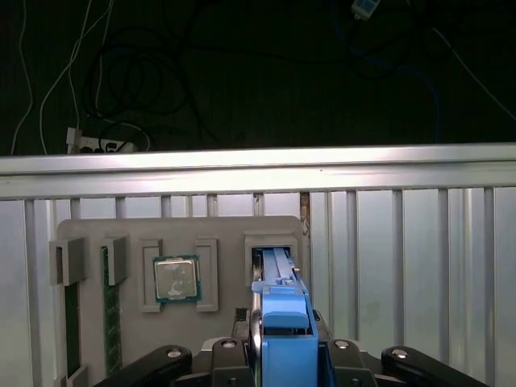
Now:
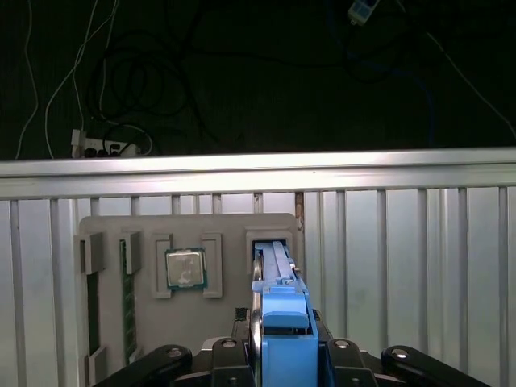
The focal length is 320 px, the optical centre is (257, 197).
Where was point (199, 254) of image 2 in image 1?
[192, 262]
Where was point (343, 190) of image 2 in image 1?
[354, 190]
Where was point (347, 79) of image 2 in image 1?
[350, 76]
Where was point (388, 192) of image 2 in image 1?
[404, 192]
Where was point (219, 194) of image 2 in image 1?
[215, 195]
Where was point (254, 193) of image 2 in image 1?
[254, 193]
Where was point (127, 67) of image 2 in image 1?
[124, 64]
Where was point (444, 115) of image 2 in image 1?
[451, 113]
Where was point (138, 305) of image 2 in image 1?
[123, 319]
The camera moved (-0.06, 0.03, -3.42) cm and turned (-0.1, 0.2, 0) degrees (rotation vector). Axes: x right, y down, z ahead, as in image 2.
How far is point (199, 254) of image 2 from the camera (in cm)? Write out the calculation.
In image 1: (192, 262)
Lens distortion: small
Corrected for the turn = (192, 262) rotated by (0.1, -0.2, 0) degrees = (191, 261)
Disparity in x = 191 - 199 = -8 px, too small to triangulate
Depth ≈ 29.0 cm
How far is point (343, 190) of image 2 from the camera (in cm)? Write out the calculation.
In image 1: (354, 190)
Lens distortion: small
Corrected for the turn = (354, 190) rotated by (0.1, -0.2, 0) degrees = (353, 189)
Disparity in x = 353 - 343 = 10 px
Pixels from centre = 353 - 257 = 96 px
Depth = (focal length * move right - pixels from centre * move ahead) / disparity = (320 * (-0.06) - 96 * (-3.42)) / 10 = (-19.2 - (-328.32)) / 10 = 309.12 / 10 = 30.9 cm
